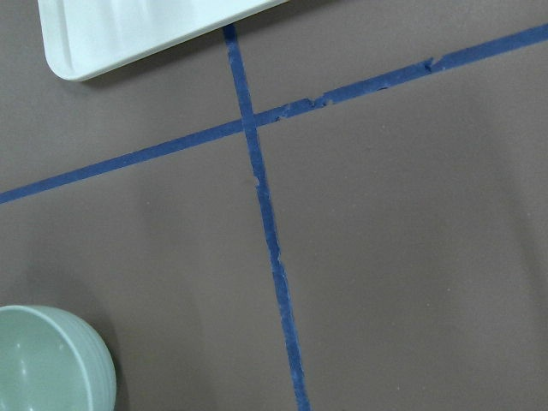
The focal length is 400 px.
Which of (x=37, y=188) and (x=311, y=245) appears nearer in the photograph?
(x=311, y=245)

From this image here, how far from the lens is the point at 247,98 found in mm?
299

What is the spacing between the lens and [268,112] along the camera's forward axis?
29.4cm

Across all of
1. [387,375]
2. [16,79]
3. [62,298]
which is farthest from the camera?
[16,79]

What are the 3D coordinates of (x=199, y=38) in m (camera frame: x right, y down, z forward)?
(-0.059, -0.131, 0.313)

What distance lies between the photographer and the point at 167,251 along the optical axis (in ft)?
1.040

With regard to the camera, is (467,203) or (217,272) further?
(217,272)

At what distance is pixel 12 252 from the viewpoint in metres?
0.368

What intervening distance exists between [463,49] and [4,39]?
1.333 feet

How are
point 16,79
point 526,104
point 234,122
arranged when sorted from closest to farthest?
point 526,104, point 234,122, point 16,79

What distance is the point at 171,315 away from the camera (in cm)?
31.4

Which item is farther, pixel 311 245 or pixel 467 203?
pixel 311 245

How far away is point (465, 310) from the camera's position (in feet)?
0.821

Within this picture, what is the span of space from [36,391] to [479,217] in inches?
14.80

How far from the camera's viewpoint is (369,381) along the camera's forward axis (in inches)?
10.50

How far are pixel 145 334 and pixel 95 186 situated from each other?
0.132m

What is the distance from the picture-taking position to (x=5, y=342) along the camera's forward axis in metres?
0.325

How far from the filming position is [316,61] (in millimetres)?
284

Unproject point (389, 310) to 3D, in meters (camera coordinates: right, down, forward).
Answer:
(0.076, 0.071, 0.264)

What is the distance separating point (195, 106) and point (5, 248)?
0.232 m

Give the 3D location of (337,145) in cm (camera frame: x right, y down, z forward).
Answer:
(4.4, -4.1, 27.8)

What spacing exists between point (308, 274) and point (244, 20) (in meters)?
0.197

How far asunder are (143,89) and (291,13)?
135 millimetres
